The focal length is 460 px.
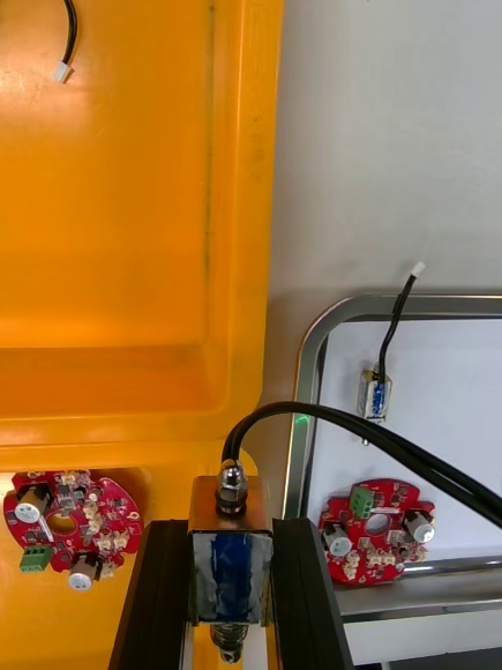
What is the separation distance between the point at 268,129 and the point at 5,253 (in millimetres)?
155

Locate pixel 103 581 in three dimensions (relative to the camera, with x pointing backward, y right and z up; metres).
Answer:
(-0.330, -0.108, -0.179)

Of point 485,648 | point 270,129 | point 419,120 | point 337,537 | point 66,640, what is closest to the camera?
point 270,129

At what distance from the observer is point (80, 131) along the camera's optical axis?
21.6 cm

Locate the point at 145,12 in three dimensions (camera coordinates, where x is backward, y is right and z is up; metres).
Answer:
(-0.201, -0.049, 0.150)

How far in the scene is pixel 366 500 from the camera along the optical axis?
32.2 cm

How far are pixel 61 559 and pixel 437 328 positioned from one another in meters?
0.294

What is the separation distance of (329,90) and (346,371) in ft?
0.535

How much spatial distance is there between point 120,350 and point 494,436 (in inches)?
10.61

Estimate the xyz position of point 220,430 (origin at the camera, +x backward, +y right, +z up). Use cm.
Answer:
(-21.9, -1.4, -4.6)

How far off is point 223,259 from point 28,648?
346 mm

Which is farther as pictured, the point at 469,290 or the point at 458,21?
the point at 469,290

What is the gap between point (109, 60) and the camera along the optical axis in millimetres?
206

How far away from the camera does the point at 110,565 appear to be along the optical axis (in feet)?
1.008

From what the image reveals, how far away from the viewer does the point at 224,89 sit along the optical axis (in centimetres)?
18.7

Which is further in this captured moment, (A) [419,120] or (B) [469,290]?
(B) [469,290]

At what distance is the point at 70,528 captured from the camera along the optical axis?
0.300m

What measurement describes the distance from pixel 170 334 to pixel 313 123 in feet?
0.460

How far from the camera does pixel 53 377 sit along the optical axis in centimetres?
23.4

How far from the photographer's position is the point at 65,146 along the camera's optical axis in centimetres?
21.8

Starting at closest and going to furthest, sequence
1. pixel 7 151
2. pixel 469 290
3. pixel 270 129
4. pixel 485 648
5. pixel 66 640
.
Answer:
pixel 270 129 < pixel 7 151 < pixel 469 290 < pixel 66 640 < pixel 485 648

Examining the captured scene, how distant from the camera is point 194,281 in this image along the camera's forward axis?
256 mm

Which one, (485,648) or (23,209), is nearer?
(23,209)
